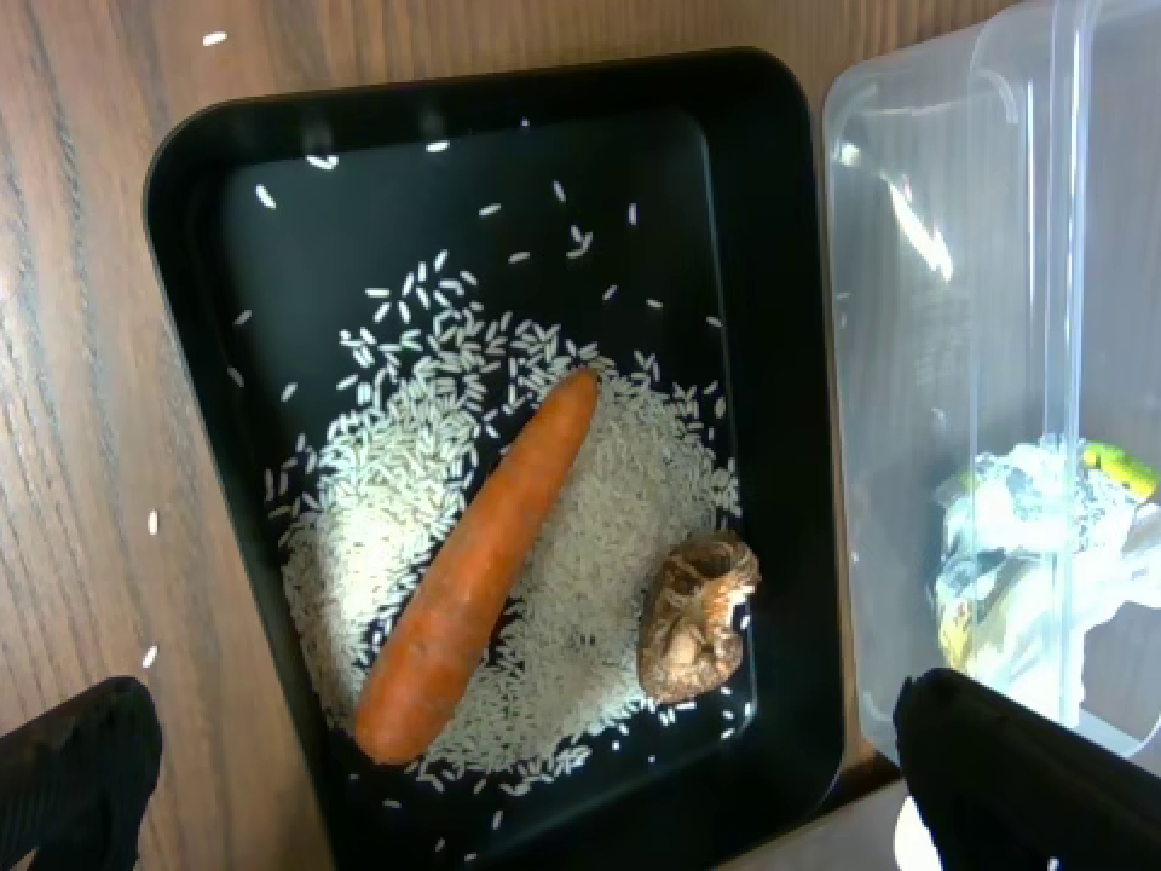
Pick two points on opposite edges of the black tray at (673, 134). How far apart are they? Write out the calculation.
Real size ≈ 19.0 cm
Edge pixels: (231, 507), (828, 447)
Size in pixels = √((828 - 231)² + (507 - 447)²) = 600 px
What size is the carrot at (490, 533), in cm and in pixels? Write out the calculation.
Real size ≈ 13.3 cm
Edge pixels: (377, 761), (571, 374)
Size in pixels = √((571 - 377)² + (761 - 374)²) = 433 px
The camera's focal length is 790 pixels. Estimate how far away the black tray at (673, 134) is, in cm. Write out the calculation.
Depth = focal length × real size / size in pixels = 790 × 19.0 / 600 = 25.0 cm
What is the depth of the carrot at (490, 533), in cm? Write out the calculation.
Depth = focal length × real size / size in pixels = 790 × 13.3 / 433 = 24.3 cm
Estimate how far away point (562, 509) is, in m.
0.266
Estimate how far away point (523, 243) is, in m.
0.244
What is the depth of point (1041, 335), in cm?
34.1
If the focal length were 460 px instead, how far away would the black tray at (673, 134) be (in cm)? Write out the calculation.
Depth = focal length × real size / size in pixels = 460 × 19.0 / 600 = 14.6 cm
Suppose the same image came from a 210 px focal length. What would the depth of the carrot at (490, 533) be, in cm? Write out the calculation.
Depth = focal length × real size / size in pixels = 210 × 13.3 / 433 = 6.5 cm
